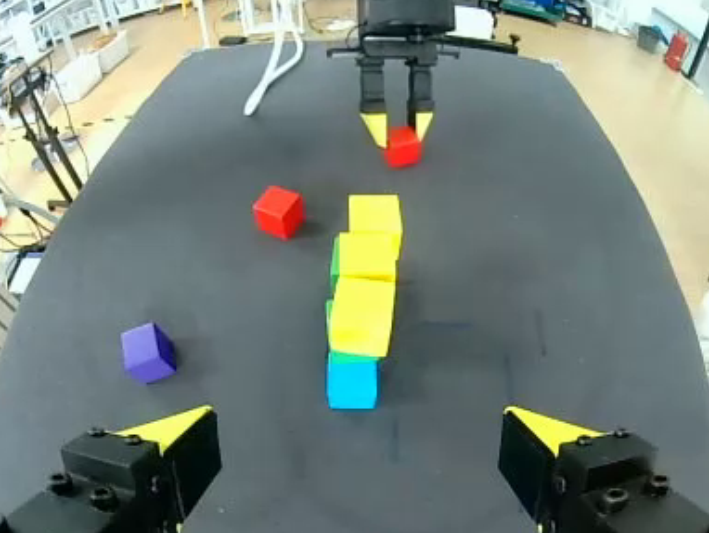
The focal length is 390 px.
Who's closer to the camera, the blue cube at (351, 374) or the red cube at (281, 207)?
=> the blue cube
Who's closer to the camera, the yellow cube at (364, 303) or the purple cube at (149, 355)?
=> the yellow cube
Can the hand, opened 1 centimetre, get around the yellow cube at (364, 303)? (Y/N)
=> N
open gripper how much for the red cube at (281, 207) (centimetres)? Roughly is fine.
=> 4 centimetres
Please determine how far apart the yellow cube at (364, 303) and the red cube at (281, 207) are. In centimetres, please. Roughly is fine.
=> 16 centimetres
